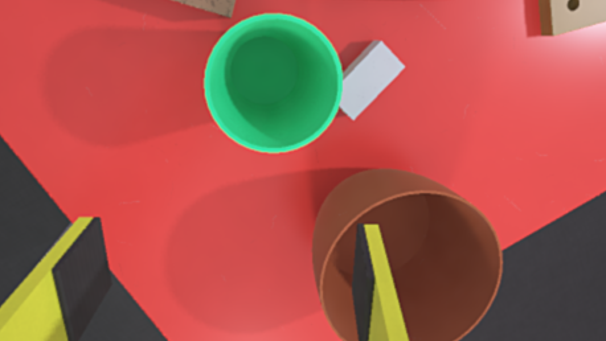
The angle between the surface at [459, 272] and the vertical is 7°.
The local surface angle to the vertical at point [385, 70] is 90°.
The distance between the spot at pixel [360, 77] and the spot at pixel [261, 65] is 81 mm.
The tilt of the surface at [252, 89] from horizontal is 0°.
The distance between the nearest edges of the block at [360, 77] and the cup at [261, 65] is 21 mm.
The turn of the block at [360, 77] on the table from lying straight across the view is 46°.
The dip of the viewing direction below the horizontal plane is 70°.
